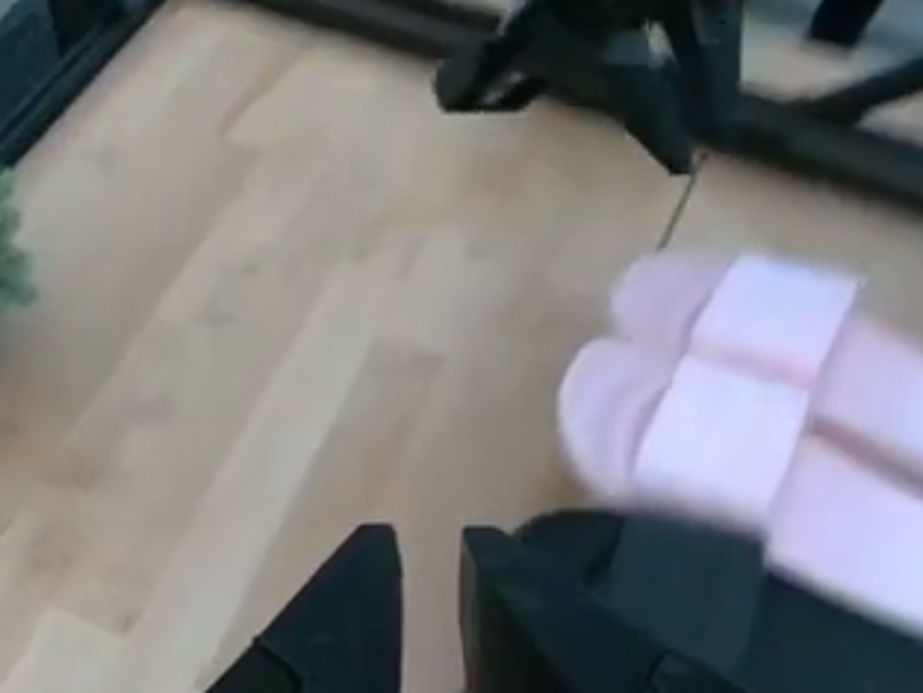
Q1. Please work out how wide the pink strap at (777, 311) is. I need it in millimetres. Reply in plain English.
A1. For the pink strap at (777, 311), the width is 71 mm.

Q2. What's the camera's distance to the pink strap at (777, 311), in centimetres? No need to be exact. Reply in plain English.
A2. From the lens, the pink strap at (777, 311) is about 54 cm away.

